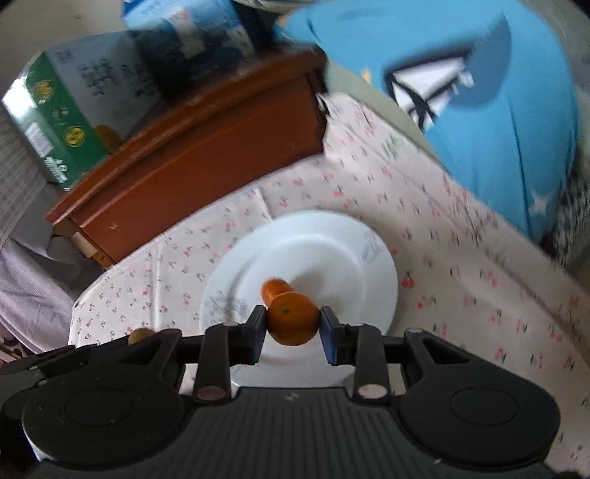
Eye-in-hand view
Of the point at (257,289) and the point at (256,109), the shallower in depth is the point at (257,289).
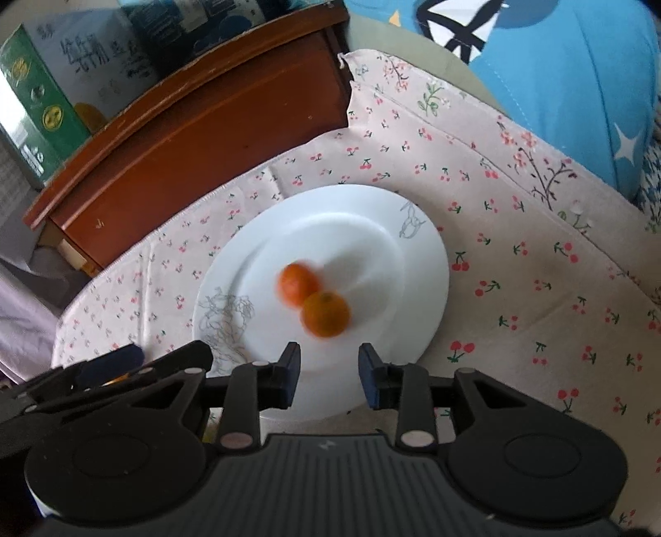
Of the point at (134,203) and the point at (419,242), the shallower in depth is the point at (419,242).
